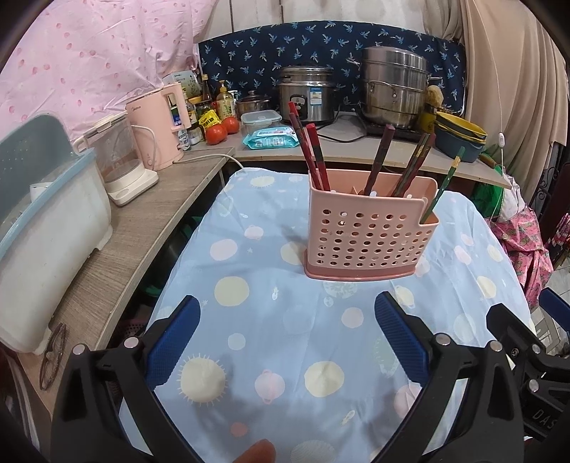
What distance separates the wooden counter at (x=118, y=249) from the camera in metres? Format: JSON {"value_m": 0.32}
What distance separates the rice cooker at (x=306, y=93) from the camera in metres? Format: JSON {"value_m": 0.73}
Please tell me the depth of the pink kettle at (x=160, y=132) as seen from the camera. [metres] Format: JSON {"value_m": 0.51}
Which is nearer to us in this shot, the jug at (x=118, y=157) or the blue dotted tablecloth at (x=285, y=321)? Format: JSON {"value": "blue dotted tablecloth"}
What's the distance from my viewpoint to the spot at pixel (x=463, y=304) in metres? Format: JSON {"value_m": 0.25}
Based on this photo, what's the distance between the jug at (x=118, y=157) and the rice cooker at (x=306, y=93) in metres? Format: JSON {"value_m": 0.69}
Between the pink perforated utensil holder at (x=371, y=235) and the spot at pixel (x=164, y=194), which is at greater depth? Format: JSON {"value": "spot at pixel (x=164, y=194)"}
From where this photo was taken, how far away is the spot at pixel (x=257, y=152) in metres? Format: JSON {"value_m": 0.65}
